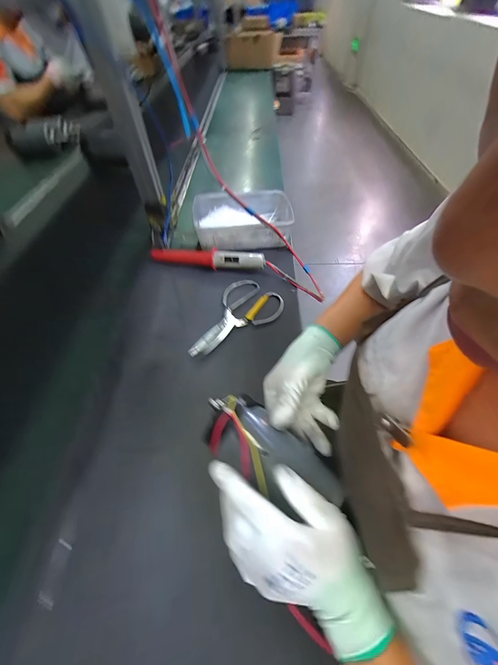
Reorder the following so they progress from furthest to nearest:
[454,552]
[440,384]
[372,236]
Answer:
[372,236], [440,384], [454,552]

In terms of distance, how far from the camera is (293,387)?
0.313 meters

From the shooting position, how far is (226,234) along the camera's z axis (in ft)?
1.809

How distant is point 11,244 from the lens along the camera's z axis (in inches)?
26.79

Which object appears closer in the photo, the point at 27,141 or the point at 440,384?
the point at 440,384

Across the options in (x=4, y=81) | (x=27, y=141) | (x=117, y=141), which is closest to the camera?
(x=117, y=141)

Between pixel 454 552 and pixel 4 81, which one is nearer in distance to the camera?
pixel 454 552

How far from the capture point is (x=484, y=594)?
0.128 m

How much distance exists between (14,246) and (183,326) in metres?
0.593

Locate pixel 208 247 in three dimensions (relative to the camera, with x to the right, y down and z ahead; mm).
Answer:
(-91, -192, 576)

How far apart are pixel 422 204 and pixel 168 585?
8.617 feet

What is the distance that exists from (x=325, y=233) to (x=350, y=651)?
232.1 centimetres

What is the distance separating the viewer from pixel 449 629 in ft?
0.461

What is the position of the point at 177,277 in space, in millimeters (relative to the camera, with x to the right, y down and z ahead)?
(-156, -121, 555)

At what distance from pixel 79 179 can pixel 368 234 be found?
1.984 metres

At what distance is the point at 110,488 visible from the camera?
1.043ft

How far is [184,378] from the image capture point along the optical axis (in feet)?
1.319

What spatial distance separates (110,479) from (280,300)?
0.396 m

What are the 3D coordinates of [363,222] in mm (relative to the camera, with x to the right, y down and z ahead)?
(940, -906, 2088)

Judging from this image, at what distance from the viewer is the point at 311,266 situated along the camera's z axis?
66.33 inches

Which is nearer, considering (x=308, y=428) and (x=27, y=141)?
(x=308, y=428)

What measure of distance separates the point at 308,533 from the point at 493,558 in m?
0.125

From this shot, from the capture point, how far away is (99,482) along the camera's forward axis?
12.61 inches
